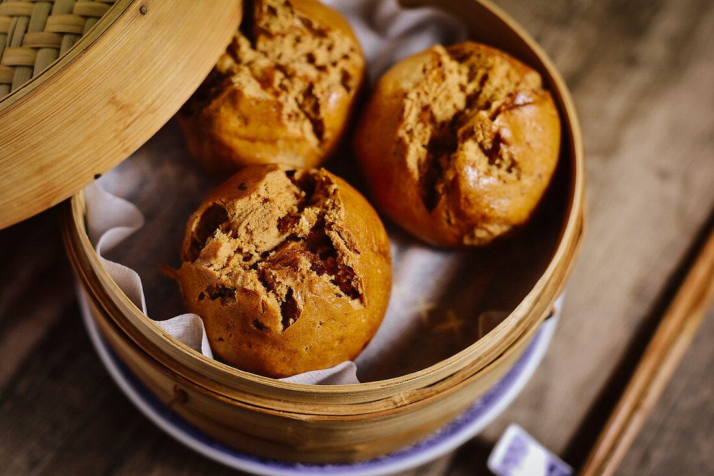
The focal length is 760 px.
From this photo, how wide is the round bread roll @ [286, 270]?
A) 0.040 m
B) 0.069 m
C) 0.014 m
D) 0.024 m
B
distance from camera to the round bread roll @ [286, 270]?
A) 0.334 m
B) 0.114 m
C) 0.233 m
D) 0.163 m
C
